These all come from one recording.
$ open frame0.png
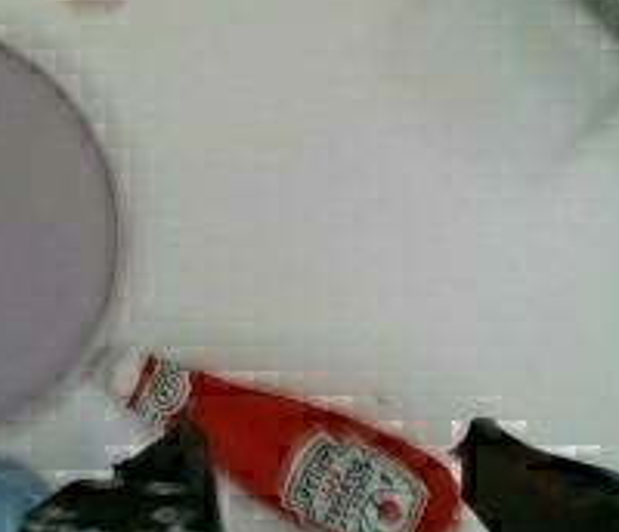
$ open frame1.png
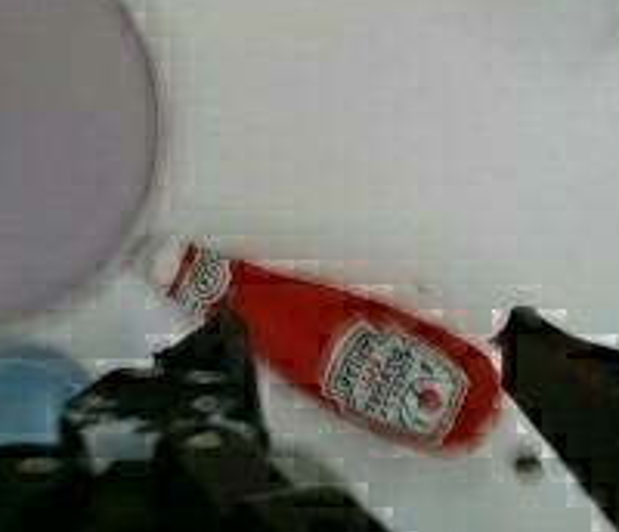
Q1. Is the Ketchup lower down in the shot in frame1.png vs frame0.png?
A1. no

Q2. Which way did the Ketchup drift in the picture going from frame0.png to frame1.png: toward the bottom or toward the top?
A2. toward the top

